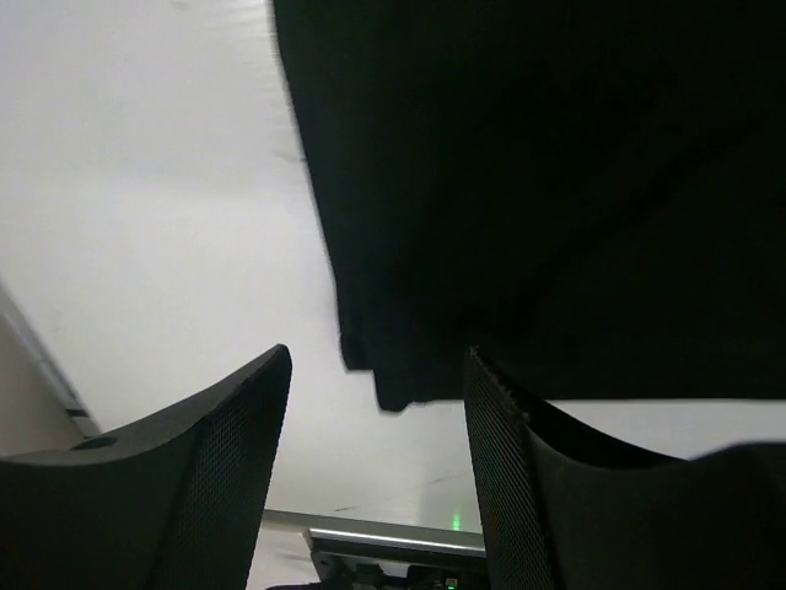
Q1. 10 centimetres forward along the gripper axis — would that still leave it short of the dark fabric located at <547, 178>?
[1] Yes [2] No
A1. [2] No

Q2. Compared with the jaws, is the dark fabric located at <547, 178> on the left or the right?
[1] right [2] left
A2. [1] right

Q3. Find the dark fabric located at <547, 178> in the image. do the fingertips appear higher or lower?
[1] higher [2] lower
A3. [2] lower

